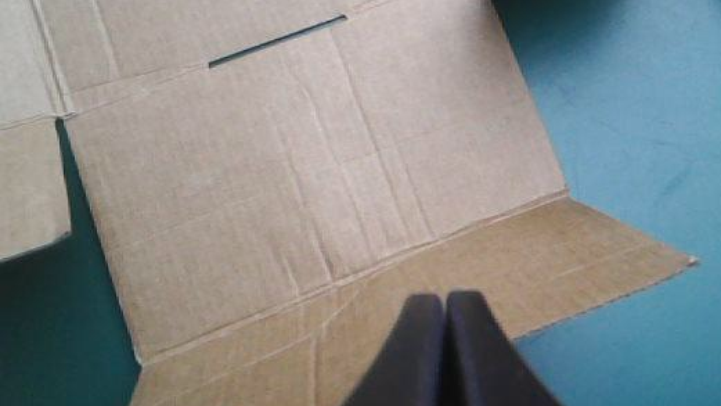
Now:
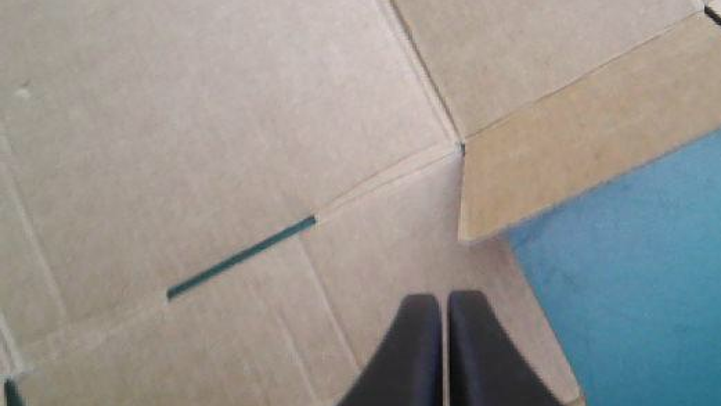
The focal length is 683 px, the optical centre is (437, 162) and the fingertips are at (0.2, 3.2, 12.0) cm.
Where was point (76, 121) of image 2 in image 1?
out of view
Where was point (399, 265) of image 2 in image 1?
[416, 62]
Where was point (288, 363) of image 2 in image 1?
[311, 130]
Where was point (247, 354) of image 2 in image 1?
[275, 117]
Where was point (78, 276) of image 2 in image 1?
[131, 41]
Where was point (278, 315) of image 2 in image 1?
[306, 90]
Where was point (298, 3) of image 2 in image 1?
out of view
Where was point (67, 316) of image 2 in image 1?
[117, 72]
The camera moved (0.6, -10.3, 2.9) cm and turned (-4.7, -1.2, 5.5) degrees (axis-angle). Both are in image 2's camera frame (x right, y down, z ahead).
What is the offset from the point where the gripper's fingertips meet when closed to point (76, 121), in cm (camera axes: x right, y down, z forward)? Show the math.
Match in image 1: out of view, so can't triangulate
Depth by eye ≈ 26.0 cm
Right of the camera = (x - centre x) · depth / focal length = (76 - 437) · 26.0 / 683 = -13.7 cm
Down from the camera = (y - centre y) · depth / focal length = (121 - 162) · 26.0 / 683 = -1.6 cm
From the fingertips = (right, down, depth) - fingertips = (-13.7, -1.6, 26.0) - (0.2, 3.2, 12.0) = (-13.9, -4.8, 14.0) cm
Would the fingertips close on that exact spot? no
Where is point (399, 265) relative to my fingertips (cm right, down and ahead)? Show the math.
Match in image 1: (416, 62)
Lens distortion: small
Corrected for the turn = (416, 62) rotated by (4.7, 1.2, -5.5) degrees = (418, 6)
Disparity in y = 6 - 265 = -259 px
Pixels from centre = 6 - 162 = -156 px
Depth = (focal length · move down - pixels from centre · move ahead) / disparity = (683 · (-10.3) - (-156) · 2.9) / (-259) = (-7034.9 - (-452.4)) / (-259) = -6582.5 / (-259) = 25.4 cm
Right of the camera = (x - centre x) · depth / focal length = (399 - 437) · 25.4 / 683 = -1.4 cm
Down from the camera = (y - centre y) · depth / focal length = (265 - 162) · 25.4 / 683 = 3.8 cm
From the fingertips = (right, down, depth) - fingertips = (-1.4, 3.8, 25.4) - (0.2, 3.2, 12.0) = (-1.6, 0.6, 13.4) cm
Would the fingertips close on that exact spot? no
